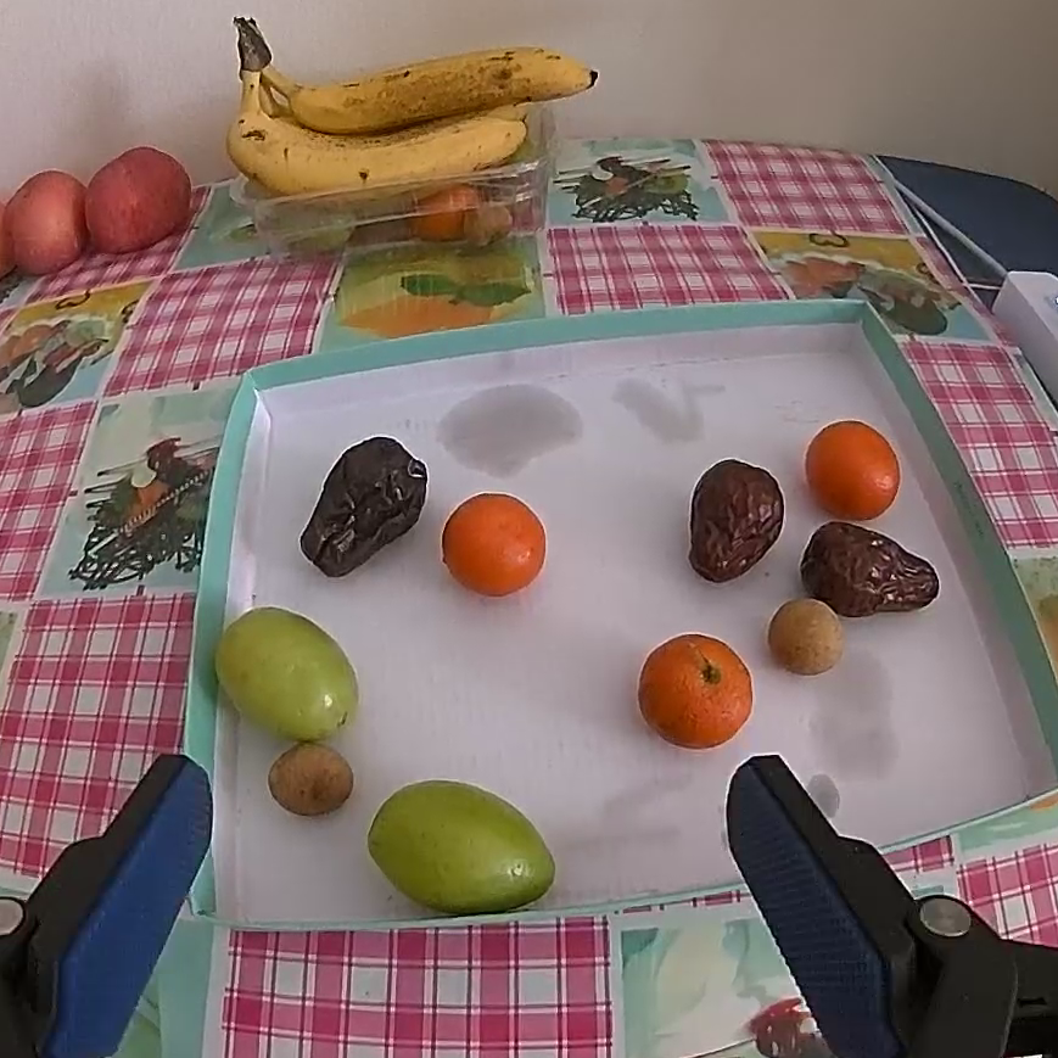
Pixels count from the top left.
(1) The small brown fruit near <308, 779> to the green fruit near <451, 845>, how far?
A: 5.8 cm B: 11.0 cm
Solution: A: 5.8 cm
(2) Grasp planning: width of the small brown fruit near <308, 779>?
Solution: 2.5 cm
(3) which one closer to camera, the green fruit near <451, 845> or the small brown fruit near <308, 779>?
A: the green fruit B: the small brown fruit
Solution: A: the green fruit
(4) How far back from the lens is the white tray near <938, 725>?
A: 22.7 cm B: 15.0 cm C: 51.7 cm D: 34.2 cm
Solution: A: 22.7 cm
